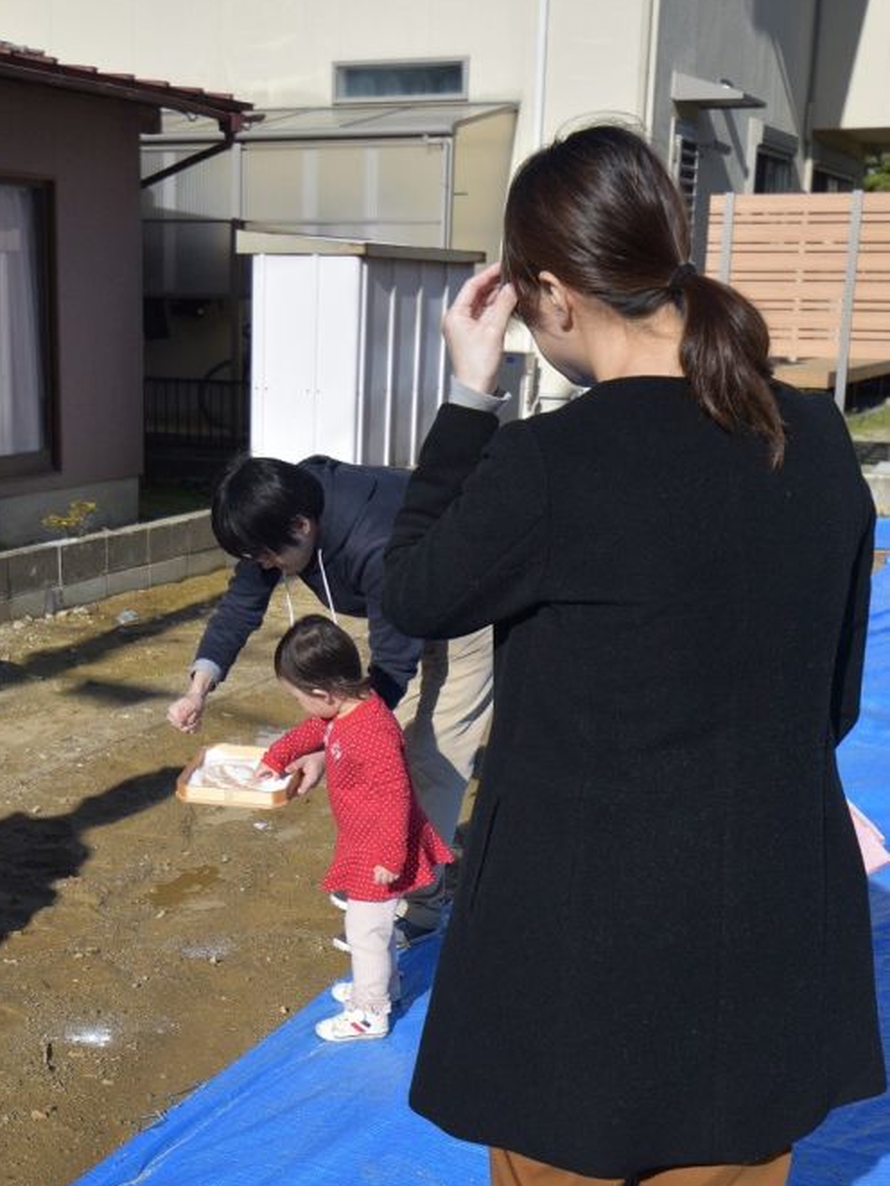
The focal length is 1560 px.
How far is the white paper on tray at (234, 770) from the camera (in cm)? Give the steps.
Endpoints: (194, 770), (289, 776)
Actual span ≈ 25.8 cm
Apparent span = √((289 - 194)² + (776 - 770)²) = 95 px
Depth = focal length · actual span / apparent span = 1560 · 25.8 / 95 = 423.7 cm
